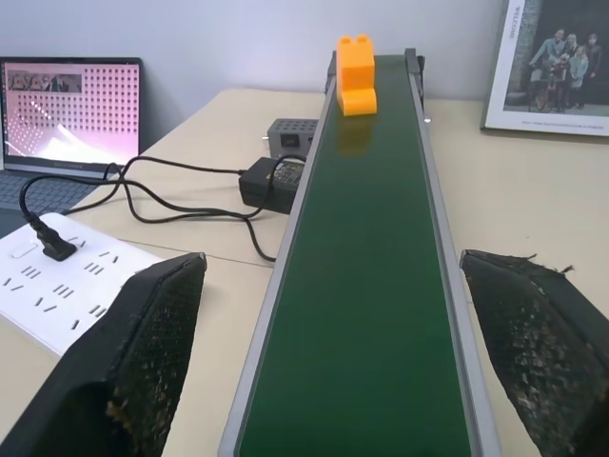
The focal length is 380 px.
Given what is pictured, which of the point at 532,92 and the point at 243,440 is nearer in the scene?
the point at 243,440

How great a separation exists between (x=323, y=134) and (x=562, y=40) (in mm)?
321

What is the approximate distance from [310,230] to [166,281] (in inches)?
6.60

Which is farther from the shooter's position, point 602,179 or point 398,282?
point 602,179

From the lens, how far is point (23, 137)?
0.838 metres

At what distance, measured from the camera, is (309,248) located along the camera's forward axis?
228mm

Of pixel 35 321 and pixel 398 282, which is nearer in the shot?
pixel 398 282

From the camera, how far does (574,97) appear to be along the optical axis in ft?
1.431

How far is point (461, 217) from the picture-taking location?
348mm

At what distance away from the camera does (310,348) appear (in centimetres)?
17.3

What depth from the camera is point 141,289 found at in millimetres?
74

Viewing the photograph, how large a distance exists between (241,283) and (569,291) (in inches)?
10.31

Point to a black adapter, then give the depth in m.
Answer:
[255, 185], 0.373 m

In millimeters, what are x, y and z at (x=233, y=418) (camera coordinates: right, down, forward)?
(-29, 77, 152)

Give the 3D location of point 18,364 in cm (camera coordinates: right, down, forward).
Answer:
(-20.0, 9.4, 25.9)

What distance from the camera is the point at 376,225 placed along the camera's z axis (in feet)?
0.784

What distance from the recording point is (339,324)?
0.597ft

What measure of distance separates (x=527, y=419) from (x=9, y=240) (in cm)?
41.0
